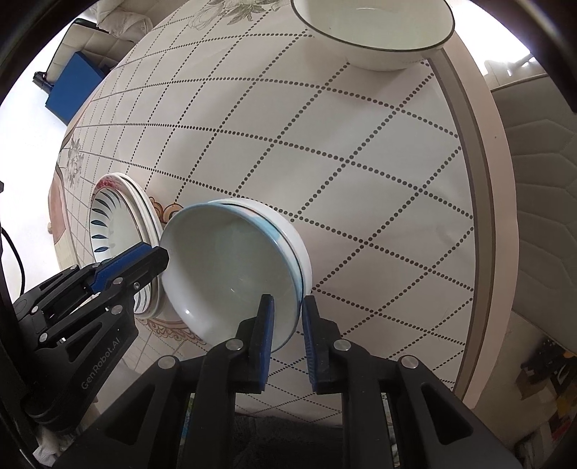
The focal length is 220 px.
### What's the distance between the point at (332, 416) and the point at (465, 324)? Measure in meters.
0.22 meters.

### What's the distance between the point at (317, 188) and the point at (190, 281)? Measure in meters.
0.13 meters.

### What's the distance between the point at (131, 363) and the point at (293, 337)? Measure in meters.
0.55 meters.

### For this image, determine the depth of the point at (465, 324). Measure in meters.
0.16 meters.

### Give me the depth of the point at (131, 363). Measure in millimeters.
446 millimeters.

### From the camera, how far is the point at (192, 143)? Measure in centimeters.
20 centimeters.

